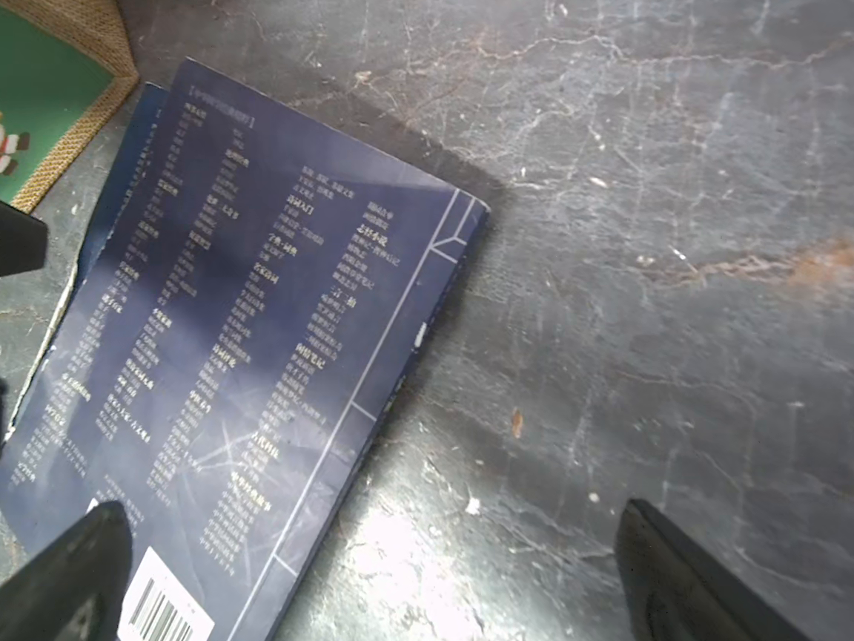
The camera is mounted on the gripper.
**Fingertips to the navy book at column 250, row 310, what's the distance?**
Estimated at 3.6 in.

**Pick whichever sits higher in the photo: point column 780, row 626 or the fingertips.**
In the photo, the fingertips appear higher than point column 780, row 626.

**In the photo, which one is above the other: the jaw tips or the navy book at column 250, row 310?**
In the photo, the navy book at column 250, row 310 is above the jaw tips.

